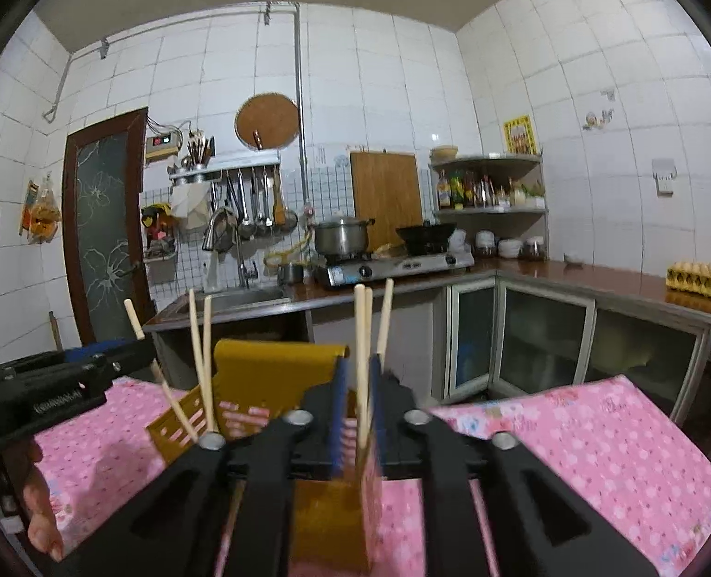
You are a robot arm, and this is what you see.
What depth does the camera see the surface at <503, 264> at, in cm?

Roughly 139.7 cm.

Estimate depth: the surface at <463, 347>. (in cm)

About 128.8 cm.

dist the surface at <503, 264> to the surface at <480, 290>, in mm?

The distance is about 298 mm.

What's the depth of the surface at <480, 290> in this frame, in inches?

The camera is 49.1 in from the surface at <480, 290>.

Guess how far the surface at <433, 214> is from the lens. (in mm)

Maybe 1767 mm.

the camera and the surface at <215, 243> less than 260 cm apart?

yes

